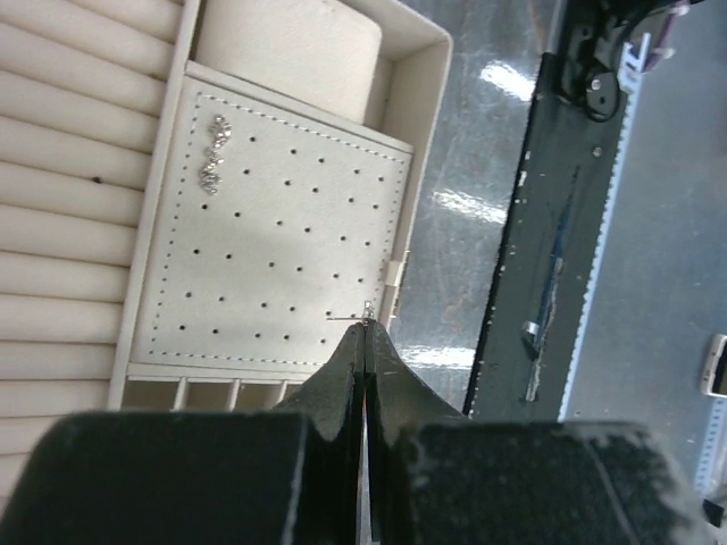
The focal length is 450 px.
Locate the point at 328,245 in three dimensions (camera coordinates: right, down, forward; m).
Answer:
(-0.017, -0.012, 0.185)

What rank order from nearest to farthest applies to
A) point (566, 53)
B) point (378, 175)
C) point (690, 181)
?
point (378, 175)
point (566, 53)
point (690, 181)

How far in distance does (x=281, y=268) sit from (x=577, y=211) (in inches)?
12.00

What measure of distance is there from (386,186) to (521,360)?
245 mm

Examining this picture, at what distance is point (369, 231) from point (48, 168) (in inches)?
4.58

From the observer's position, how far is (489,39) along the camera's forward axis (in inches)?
12.24

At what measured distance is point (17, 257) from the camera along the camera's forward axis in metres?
0.14

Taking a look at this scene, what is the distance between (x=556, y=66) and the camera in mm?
347

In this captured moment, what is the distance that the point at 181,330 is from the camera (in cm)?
16.1

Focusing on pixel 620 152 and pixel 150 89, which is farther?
pixel 620 152

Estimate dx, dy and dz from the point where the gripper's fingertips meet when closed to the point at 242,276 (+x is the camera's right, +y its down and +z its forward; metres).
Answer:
(-0.047, -0.018, 0.020)

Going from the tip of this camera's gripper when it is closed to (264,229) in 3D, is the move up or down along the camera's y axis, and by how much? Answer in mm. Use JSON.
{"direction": "up", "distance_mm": 36}

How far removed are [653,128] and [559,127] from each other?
0.14 meters

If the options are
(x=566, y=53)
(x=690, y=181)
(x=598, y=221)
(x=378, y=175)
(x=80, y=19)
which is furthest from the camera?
(x=690, y=181)

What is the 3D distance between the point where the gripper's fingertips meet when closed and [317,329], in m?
0.04

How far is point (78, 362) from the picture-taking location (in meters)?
0.15

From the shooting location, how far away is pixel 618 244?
1.401 ft

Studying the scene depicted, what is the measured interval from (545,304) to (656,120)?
223 millimetres

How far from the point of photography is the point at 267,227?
17.2cm

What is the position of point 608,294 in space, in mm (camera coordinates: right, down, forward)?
(231, 20, 430)

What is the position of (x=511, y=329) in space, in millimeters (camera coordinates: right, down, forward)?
(116, 46, 365)

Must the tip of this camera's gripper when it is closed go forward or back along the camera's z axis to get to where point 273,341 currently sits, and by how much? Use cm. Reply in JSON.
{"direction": "forward", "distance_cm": 2.9}

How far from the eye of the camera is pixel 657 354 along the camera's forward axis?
19.60 inches

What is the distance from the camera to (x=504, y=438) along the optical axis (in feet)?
0.11

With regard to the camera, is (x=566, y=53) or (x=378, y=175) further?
(x=566, y=53)

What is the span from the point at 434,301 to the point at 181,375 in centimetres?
19.8
